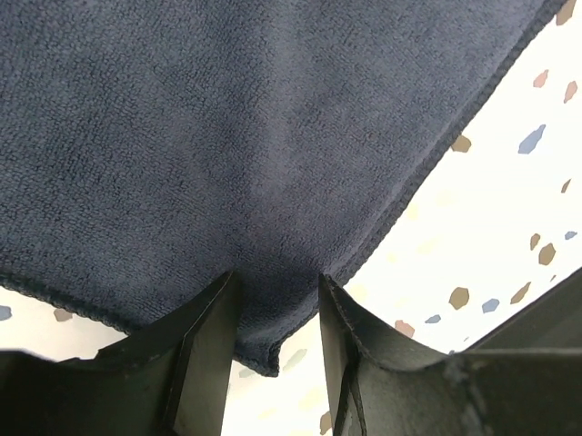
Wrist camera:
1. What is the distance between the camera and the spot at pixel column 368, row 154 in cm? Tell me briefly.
Estimated at 14.6 centimeters.
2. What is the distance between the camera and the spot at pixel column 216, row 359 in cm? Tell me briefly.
Estimated at 10.3 centimeters.
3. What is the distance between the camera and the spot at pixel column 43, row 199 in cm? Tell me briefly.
Estimated at 11.0 centimeters.
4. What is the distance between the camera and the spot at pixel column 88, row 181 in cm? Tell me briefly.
Estimated at 11.3 centimeters.
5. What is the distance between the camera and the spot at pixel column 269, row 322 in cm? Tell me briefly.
Estimated at 16.5 centimeters.
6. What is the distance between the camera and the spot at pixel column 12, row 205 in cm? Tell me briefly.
Estimated at 10.8 centimeters.
